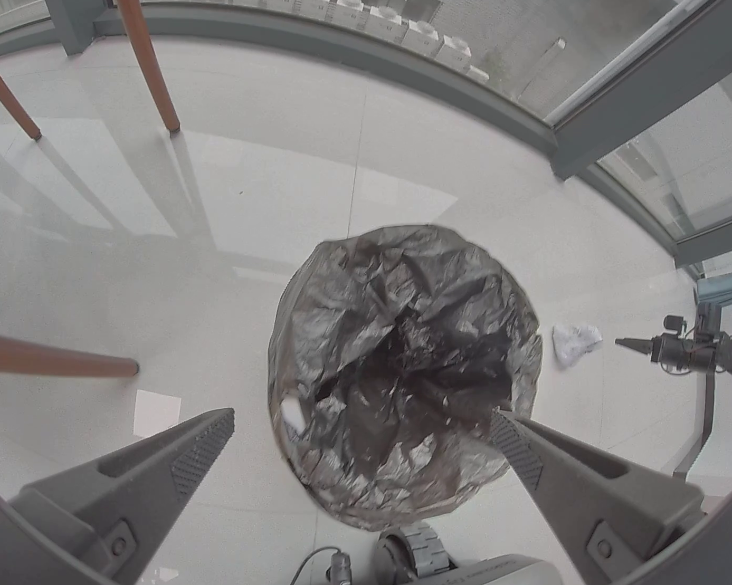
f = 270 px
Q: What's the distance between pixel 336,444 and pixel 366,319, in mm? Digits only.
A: 89
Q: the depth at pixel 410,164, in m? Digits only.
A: 0.518
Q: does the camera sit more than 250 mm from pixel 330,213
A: yep
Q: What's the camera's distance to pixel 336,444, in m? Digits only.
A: 0.174
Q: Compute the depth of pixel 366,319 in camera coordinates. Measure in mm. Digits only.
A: 191
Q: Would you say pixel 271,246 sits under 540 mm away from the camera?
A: yep
